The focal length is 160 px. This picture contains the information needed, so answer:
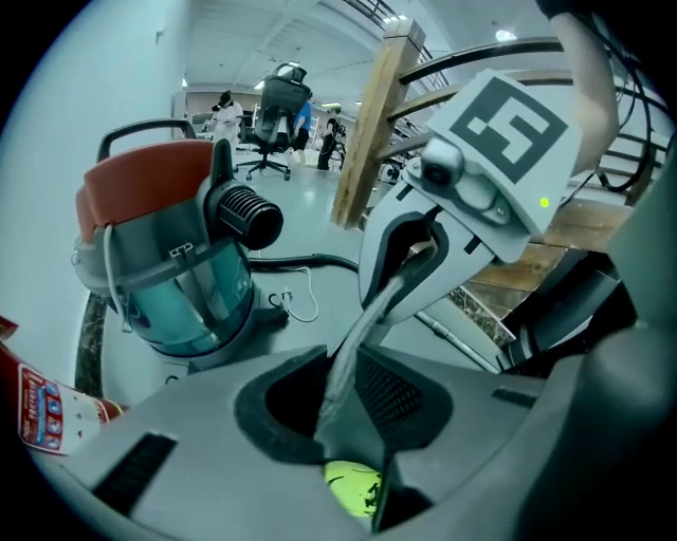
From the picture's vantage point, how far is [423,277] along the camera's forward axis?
110mm

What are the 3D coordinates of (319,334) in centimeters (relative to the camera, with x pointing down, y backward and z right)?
(19.4, -45.1, -5.2)

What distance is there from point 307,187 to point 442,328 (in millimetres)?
1675

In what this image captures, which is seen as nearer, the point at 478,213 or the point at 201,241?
the point at 478,213

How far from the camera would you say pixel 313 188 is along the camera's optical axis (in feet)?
5.185

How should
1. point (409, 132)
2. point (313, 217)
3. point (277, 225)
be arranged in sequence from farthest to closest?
point (409, 132) → point (313, 217) → point (277, 225)

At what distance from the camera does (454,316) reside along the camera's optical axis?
644 millimetres

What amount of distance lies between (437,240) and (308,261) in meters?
0.574

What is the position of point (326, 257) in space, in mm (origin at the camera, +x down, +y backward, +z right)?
(-52, -688, -49)

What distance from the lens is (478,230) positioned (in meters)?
0.086

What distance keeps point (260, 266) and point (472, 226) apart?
61.1 cm

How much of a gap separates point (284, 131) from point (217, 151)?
173.3cm

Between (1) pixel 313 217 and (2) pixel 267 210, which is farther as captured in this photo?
(1) pixel 313 217

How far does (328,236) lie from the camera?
2.940 feet

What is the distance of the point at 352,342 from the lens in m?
0.104

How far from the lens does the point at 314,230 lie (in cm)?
90.7

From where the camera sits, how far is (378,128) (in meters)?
0.623
